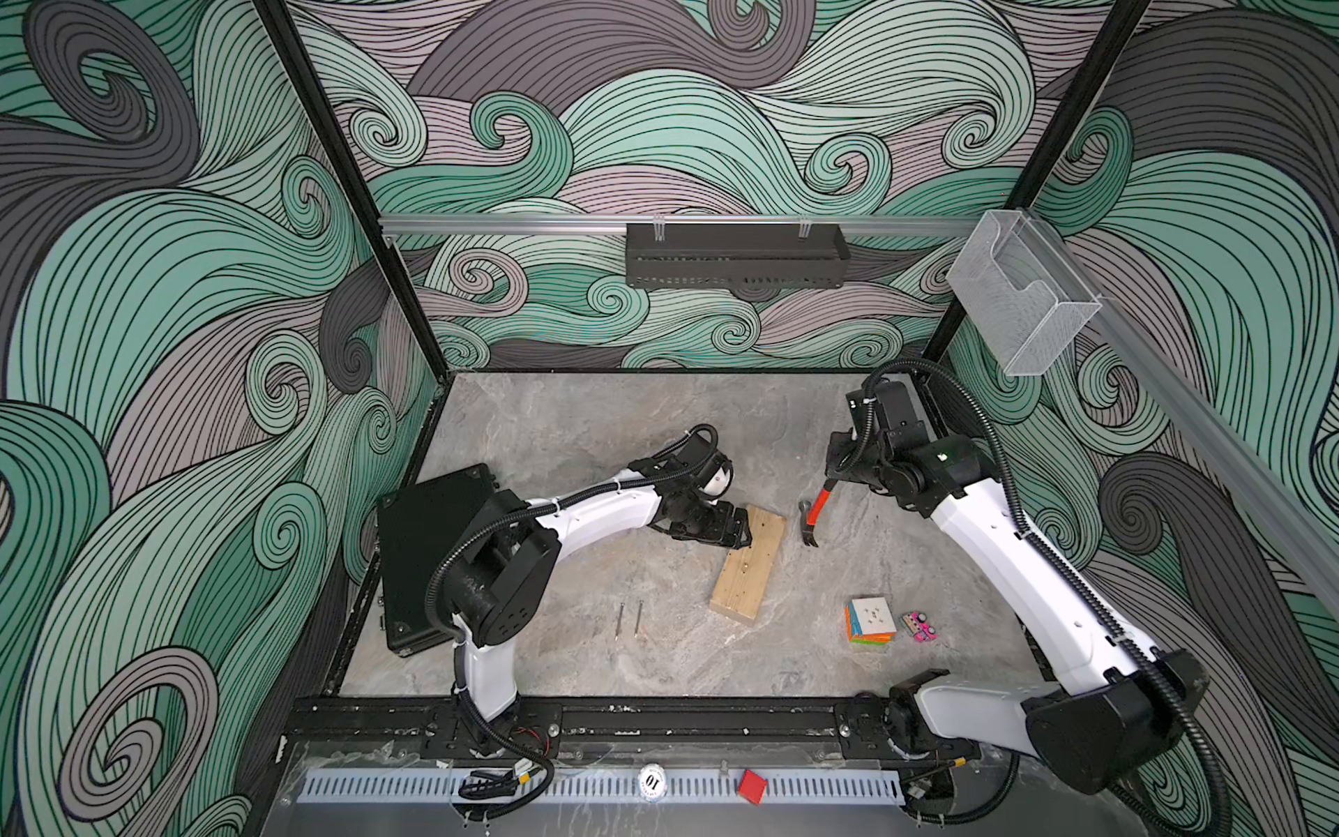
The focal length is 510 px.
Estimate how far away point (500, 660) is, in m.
0.57
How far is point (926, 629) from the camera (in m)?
0.82
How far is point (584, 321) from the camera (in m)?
1.17
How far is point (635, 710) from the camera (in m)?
0.78
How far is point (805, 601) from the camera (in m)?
0.88
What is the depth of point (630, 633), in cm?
84.5
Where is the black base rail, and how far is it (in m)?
(840, 725), 0.749 m
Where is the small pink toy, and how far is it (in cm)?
(916, 622), 83.0 cm
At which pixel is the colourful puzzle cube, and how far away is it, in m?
(867, 621), 0.803 m
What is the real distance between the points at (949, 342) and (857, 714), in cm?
82.4
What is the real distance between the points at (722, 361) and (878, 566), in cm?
57.5
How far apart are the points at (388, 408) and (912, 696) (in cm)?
104.0
